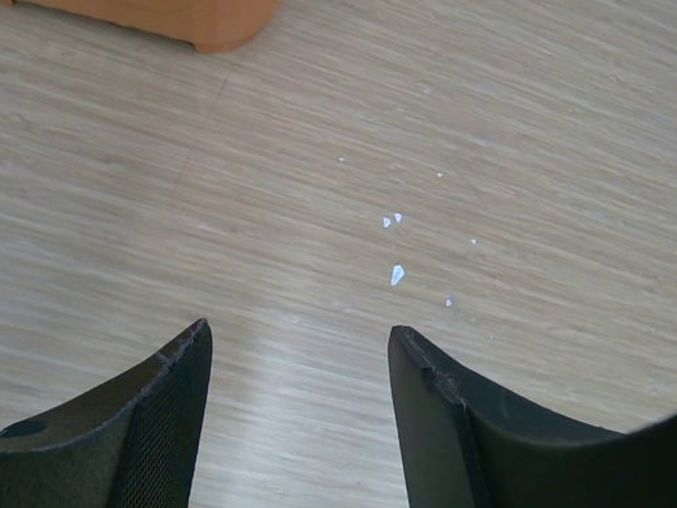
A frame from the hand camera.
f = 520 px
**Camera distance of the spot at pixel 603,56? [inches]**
It's roughly 18.7 in from the lens.

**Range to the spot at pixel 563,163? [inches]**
Its depth is about 17.6 in.

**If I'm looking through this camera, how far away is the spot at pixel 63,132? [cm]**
It's about 35.3 cm away.

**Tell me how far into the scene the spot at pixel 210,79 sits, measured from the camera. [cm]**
Depth: 38.5 cm.

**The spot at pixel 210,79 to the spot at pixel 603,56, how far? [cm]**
Best guess: 34.9 cm.

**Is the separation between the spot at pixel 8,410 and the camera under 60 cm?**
yep

